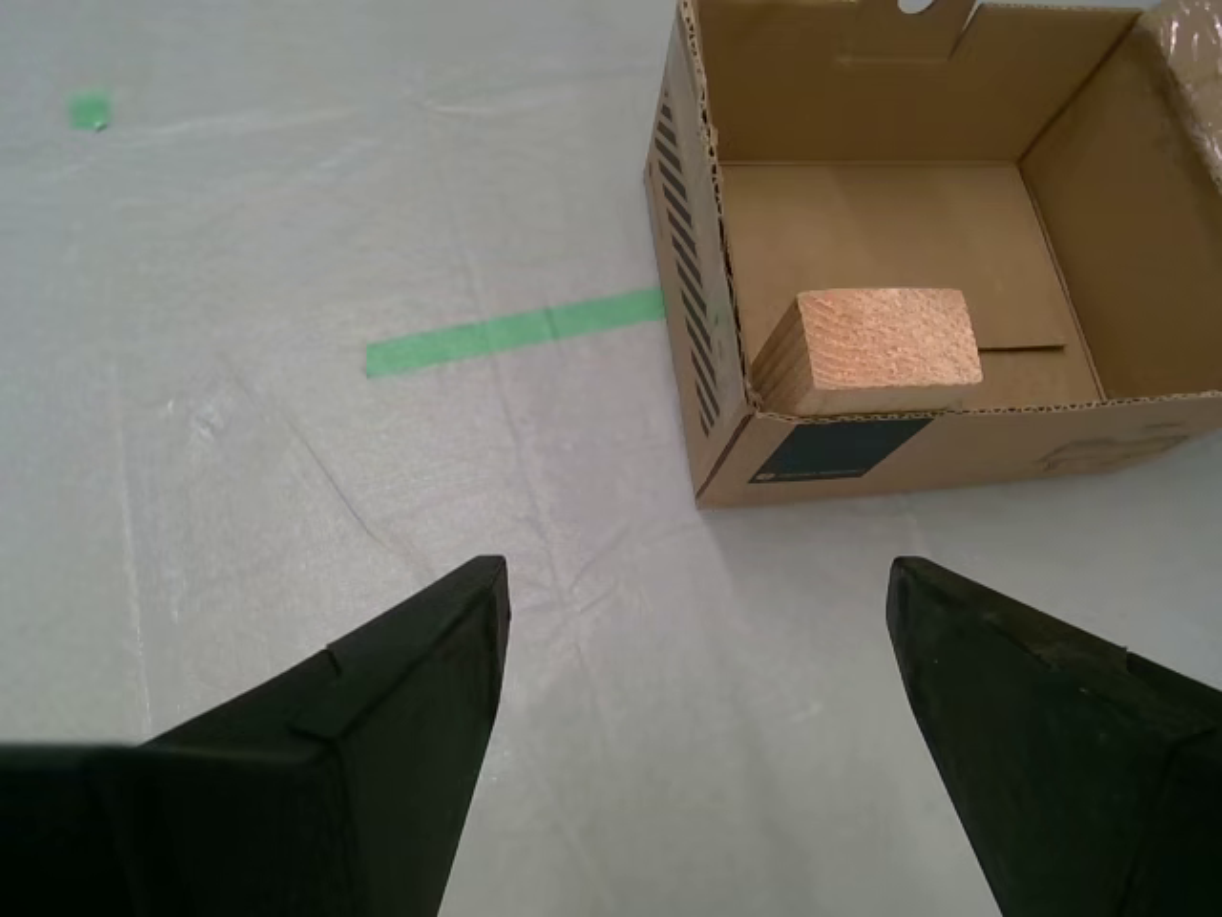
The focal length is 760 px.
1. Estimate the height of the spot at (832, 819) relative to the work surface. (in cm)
0.0
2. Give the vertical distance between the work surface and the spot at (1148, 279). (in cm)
5.9
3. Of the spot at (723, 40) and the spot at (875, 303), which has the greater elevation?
spot at (875, 303)
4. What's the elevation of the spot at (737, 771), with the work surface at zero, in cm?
0.0
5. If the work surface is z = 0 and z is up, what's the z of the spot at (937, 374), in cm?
12.5
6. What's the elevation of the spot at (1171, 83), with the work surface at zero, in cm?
10.9
